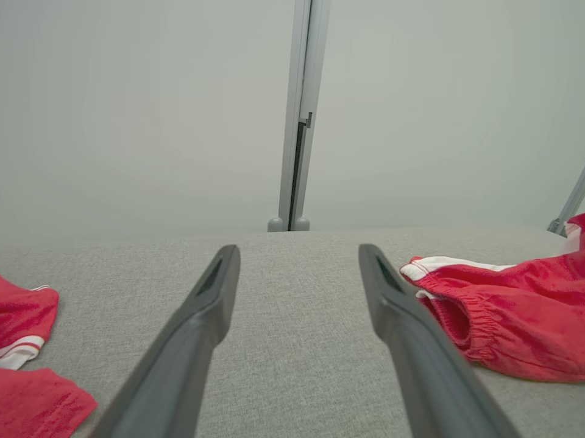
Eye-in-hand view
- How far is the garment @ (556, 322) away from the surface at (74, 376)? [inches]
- I'd say 14.8 inches.
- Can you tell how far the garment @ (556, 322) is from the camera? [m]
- The depth is 0.234 metres.
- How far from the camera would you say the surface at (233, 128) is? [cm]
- The surface at (233, 128) sits about 65.7 centimetres away.
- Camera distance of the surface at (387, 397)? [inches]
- Depth: 8.0 inches.
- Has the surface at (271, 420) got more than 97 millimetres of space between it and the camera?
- yes
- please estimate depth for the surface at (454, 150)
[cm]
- The surface at (454, 150) sits about 80.4 centimetres away.
